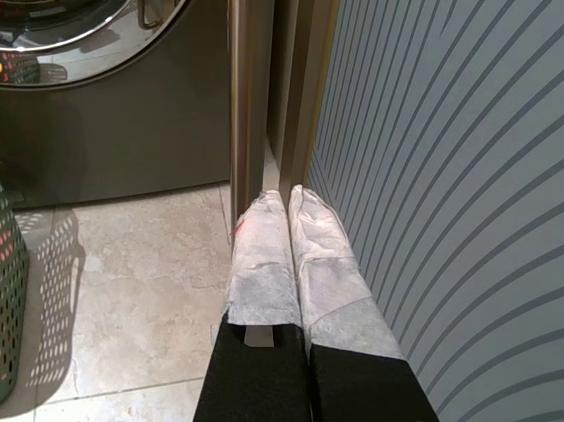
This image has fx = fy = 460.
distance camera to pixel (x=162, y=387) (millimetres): 688
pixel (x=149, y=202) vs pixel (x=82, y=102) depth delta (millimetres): 211
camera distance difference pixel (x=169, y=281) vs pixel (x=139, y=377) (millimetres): 115
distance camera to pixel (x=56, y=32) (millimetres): 617
